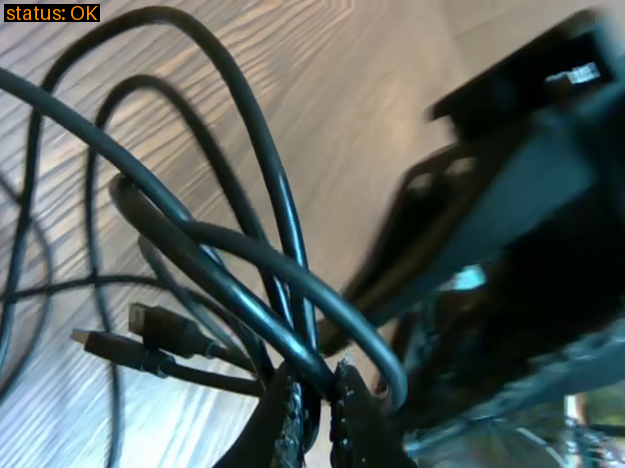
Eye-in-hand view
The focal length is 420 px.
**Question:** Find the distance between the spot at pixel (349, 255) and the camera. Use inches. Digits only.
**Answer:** 17.5

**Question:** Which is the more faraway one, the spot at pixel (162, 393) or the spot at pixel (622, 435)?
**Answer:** spot at pixel (622, 435)

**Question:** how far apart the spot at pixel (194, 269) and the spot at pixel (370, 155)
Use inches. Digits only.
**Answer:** 17.5

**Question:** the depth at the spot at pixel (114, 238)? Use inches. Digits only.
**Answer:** 10.2

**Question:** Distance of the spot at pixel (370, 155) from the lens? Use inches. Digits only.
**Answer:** 19.8

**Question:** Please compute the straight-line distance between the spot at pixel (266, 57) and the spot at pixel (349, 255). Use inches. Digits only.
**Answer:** 8.2

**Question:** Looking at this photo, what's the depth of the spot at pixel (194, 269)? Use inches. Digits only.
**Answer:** 3.1

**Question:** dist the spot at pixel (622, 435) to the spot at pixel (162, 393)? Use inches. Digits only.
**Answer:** 64.4

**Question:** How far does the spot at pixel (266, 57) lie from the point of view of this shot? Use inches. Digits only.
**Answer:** 15.1

